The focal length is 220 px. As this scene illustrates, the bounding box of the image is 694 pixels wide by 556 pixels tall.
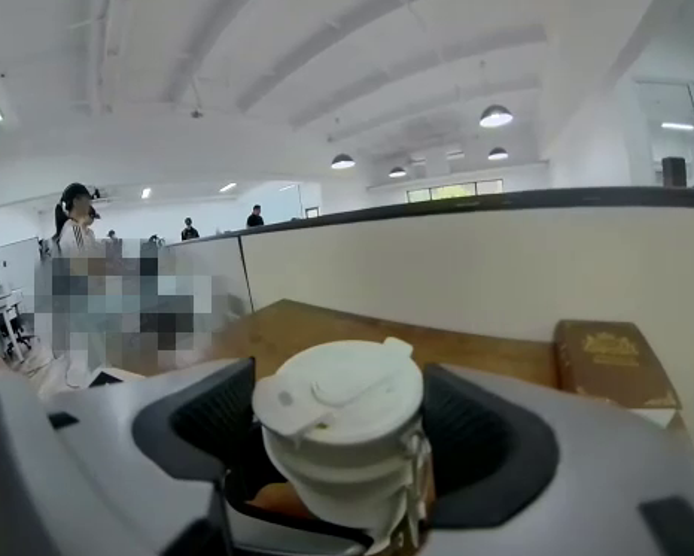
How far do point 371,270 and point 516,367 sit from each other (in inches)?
14.77

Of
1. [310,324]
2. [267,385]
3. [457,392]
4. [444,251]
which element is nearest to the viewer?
[457,392]

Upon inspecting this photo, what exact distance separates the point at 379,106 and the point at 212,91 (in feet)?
10.556

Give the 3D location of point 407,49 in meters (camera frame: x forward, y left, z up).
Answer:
(2.401, -0.986, 3.457)

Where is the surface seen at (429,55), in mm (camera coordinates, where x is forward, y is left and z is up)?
(2494, -1385, 3488)

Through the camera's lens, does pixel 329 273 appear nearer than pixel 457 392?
No

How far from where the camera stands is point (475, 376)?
0.072 meters

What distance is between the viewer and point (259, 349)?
505 mm

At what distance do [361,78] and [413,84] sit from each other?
98.0cm

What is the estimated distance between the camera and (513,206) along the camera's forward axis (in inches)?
13.77

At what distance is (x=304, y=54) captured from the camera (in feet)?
7.802

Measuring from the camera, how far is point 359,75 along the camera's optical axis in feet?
9.776

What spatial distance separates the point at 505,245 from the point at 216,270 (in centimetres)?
134.5

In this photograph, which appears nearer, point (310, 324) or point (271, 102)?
point (310, 324)

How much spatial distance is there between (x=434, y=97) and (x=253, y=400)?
5.289 meters

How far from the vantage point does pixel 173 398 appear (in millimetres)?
53

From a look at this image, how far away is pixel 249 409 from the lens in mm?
84

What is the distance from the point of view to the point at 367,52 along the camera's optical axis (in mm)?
2462

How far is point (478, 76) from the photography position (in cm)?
276.3

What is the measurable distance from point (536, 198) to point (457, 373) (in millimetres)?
431

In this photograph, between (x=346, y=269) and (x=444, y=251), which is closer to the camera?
(x=444, y=251)

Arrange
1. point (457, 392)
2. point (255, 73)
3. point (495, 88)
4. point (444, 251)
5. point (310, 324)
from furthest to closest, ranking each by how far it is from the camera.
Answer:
point (495, 88) → point (255, 73) → point (310, 324) → point (444, 251) → point (457, 392)

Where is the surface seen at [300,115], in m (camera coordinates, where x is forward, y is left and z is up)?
(4.002, 0.984, 3.449)
